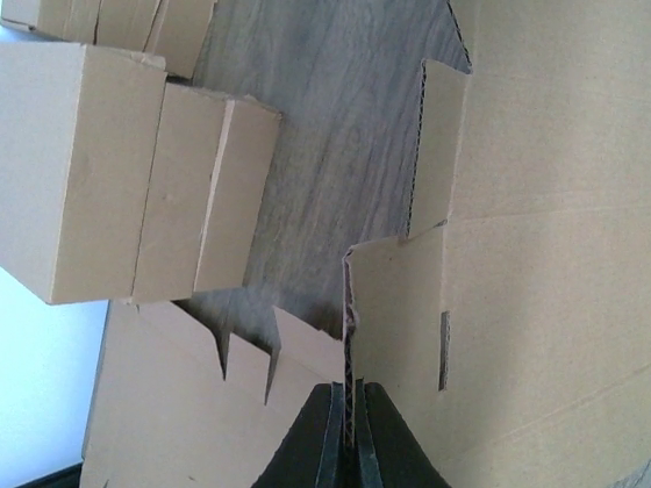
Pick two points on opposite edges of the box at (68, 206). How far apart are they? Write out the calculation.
Actual size ≈ 17.9 cm
Edges: (68, 44), (68, 301)
Apparent size = 301 - 44 = 257 px
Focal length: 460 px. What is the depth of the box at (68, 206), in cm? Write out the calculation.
Depth = focal length * actual size / apparent size = 460 * 17.9 / 257 = 32.0 cm
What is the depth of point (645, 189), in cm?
21.7
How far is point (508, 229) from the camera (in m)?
0.164
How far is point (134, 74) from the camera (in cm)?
32.2
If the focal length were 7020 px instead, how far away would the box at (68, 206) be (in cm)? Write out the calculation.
Depth = focal length * actual size / apparent size = 7020 * 17.9 / 257 = 488.9 cm
